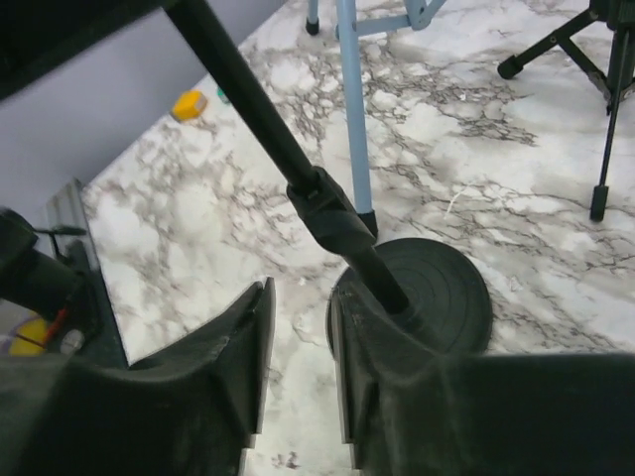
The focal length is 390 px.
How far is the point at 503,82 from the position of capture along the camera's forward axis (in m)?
0.341

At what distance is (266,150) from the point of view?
0.454 ft

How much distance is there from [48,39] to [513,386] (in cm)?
13.0

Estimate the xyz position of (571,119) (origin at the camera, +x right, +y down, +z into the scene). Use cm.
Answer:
(19.0, -9.2, 29.0)

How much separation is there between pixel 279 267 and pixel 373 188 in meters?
0.109

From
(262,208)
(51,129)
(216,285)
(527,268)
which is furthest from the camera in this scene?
(51,129)

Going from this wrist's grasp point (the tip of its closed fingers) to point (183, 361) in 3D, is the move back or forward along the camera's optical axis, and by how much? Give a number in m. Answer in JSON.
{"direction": "back", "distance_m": 0.074}

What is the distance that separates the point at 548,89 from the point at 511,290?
18.2 centimetres

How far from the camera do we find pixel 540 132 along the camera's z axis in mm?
296

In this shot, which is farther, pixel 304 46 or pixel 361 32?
pixel 304 46

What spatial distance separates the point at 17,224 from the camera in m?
0.403

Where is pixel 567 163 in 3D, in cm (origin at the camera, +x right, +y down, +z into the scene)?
(17.5, -5.5, 27.3)

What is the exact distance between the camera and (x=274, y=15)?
2.192 ft

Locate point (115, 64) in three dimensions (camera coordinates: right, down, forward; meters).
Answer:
(-0.332, -0.285, 0.622)

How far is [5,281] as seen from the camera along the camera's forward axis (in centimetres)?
39.9

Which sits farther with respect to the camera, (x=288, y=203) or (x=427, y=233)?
(x=288, y=203)

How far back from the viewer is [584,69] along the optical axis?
0.276 m

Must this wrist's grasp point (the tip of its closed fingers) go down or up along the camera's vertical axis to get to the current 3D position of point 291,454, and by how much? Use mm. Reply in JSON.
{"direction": "down", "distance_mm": 121}

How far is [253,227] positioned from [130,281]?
0.169 meters

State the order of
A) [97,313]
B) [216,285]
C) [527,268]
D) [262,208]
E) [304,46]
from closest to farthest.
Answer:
[527,268]
[216,285]
[262,208]
[97,313]
[304,46]

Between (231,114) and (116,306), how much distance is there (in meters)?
0.293

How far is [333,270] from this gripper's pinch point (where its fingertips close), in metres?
0.169

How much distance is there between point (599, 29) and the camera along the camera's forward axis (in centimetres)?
32.3

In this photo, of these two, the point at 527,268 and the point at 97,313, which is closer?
the point at 527,268

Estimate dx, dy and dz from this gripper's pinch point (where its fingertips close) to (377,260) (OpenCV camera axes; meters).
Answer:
(0.035, -0.010, 0.048)

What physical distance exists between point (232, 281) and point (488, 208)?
0.751 ft

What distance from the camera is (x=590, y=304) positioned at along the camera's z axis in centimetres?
22.0
